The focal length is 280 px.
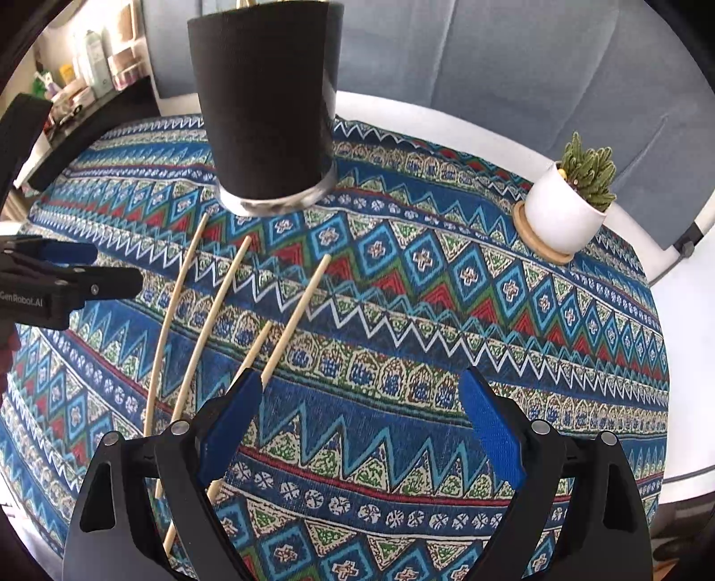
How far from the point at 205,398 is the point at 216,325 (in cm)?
4.8

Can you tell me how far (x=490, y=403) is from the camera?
0.09 metres

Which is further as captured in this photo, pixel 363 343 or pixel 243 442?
pixel 363 343

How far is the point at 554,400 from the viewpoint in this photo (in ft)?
0.51

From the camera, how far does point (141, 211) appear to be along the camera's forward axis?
8.08 inches

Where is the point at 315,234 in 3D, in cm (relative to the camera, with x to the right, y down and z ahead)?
(-3.0, -4.7, 20.3)

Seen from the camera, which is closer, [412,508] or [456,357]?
[412,508]

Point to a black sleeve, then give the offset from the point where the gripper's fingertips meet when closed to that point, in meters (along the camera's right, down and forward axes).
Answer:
(267, 111), offset (-0.056, -0.153, 0.008)

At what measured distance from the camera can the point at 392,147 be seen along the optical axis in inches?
10.10

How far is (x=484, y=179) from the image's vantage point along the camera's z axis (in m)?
0.27

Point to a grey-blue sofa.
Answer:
(536, 67)

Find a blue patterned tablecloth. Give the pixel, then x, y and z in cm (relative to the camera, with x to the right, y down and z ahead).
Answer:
(447, 313), at (6.4, 1.1, 18.3)

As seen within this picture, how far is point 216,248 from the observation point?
19.0cm

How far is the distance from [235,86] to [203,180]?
13.9 cm

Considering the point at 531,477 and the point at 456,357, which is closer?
the point at 531,477

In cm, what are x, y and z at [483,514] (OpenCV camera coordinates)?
(8.0, 13.6, 11.8)

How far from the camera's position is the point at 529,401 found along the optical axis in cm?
15.6

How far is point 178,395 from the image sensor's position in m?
0.14

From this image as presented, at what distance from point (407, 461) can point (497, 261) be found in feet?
0.52

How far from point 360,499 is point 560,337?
19.5 cm

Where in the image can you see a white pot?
[563, 214]
